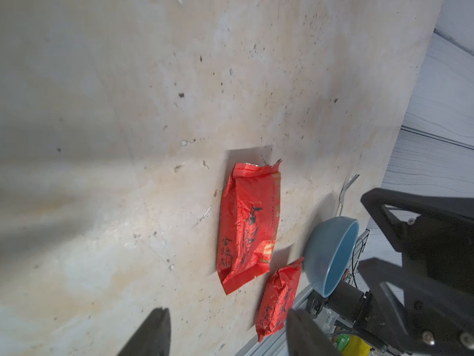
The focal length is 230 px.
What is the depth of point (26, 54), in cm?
7.7
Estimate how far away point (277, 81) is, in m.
0.176
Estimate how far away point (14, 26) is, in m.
0.073
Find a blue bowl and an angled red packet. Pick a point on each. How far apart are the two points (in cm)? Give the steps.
Blue bowl: pixel (331, 242), depth ~ 30.7 cm
Angled red packet: pixel (249, 217), depth ~ 16.6 cm
Gap across the image ~ 13.5 cm
Depth gap = 30.7 - 16.6 = 14.1 cm
Total distance = sqrt(gap across the image**2 + depth gap**2) = sqrt(13.5**2 + 14.1**2) = 19.5 cm
